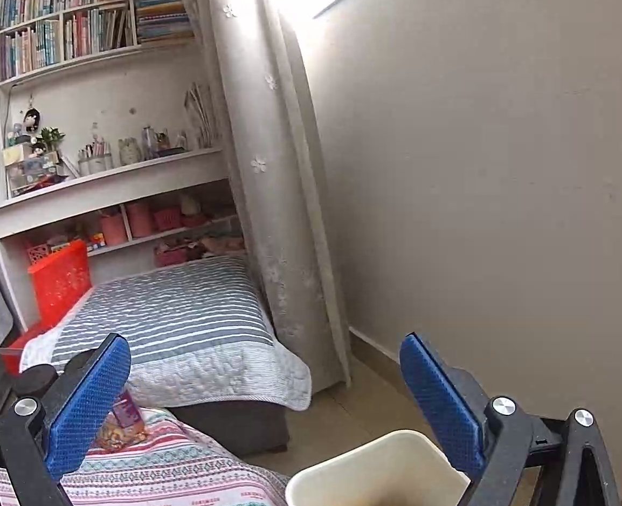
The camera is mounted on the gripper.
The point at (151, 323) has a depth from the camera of 62.6 centimeters.
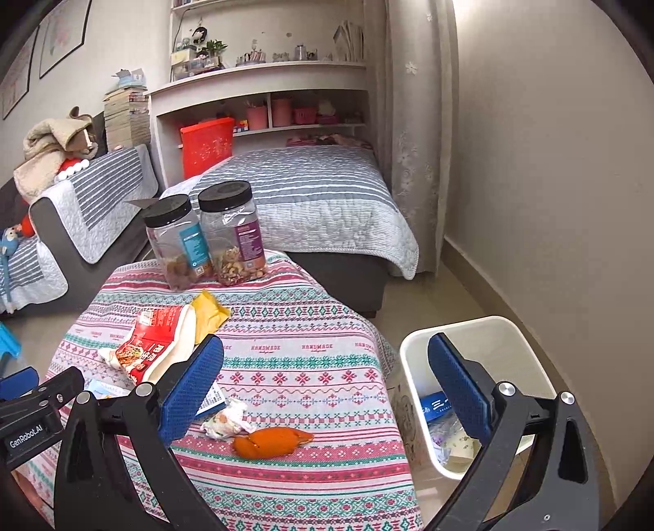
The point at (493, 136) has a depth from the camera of 54.7 centimeters.
